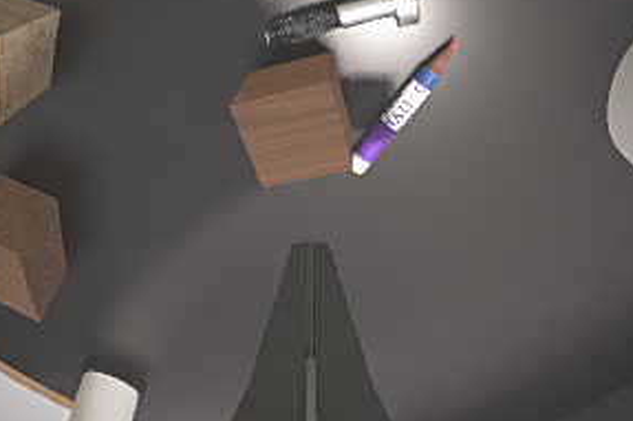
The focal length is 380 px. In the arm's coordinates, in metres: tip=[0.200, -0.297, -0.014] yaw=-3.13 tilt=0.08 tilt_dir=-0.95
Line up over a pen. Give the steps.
Pen: pixel (402, 109)
Where the gripper would land: (316, 164)
Gap right in the picture ≈ 0.040 m
Gap up in the picture ≈ 0.013 m
Picture right, in the arm's axes = (cos(yaw), sin(yaw)) = (cos(-3.13), sin(-3.13)) = (-1.000, -0.012)
Picture up, in the arm's axes = (-sin(yaw), cos(yaw)) = (0.012, -1.000)
Move = gap right × picture right + gap up × picture up = 0.040 × (-1.000, -0.012) + 0.013 × (0.012, -1.000) = (-0.040, -0.013) m
New position = tip + move = (0.200, -0.297) + (-0.040, -0.013) = (0.160, -0.310) m
Length of the move = √((-0.040)² + (-0.013)²) = 0.042 m
Lined up already (within 0.02 m)? 0.042 ≥ 0.02, so no
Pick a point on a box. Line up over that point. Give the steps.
Box: pixel (14, 245)
Where the gripper would land: (316, 164)
Gap right in the picture ≈ -0.196 m
Gap up in the picture ≈ -0.053 m
Picture right, in the arm's axes = (cos(yaw), sin(yaw)) = (cos(-3.13), sin(-3.13)) = (-1.000, -0.012)
Picture up, in the arm's axes = (-sin(yaw), cos(yaw)) = (0.012, -1.000)
Move = gap right × picture right + gap up × picture up = -0.196 × (-1.000, -0.012) + (-0.053) × (0.012, -1.000) = (0.195, 0.055) m
New position = tip + move = (0.200, -0.297) + (0.195, 0.055) = (0.395, -0.242) m
Length of the move = √(0.195² + 0.055²) = 0.203 m
Lined up already (within 0.02 m)? 0.203 ≥ 0.02, so no
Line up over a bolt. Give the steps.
Bolt: pixel (351, 14)
Where the gripper would land: (316, 164)
Gap right in the picture ≈ 0.014 m
Gap up in the picture ≈ 0.058 m
Picture right, in the arm's axes = (cos(yaw), sin(yaw)) = (cos(-3.13), sin(-3.13)) = (-1.000, -0.012)
Picture up, in the arm's axes = (-sin(yaw), cos(yaw)) = (0.012, -1.000)
Move = gap right × picture right + gap up × picture up = 0.014 × (-1.000, -0.012) + 0.058 × (0.012, -1.000) = (-0.013, -0.058) m
New position = tip + move = (0.200, -0.297) + (-0.013, -0.058) = (0.187, -0.355) m
Length of the move = √((-0.013)² + (-0.058)²) = 0.059 m
Lined up already (within 0.02 m)? 0.059 ≥ 0.02, so no
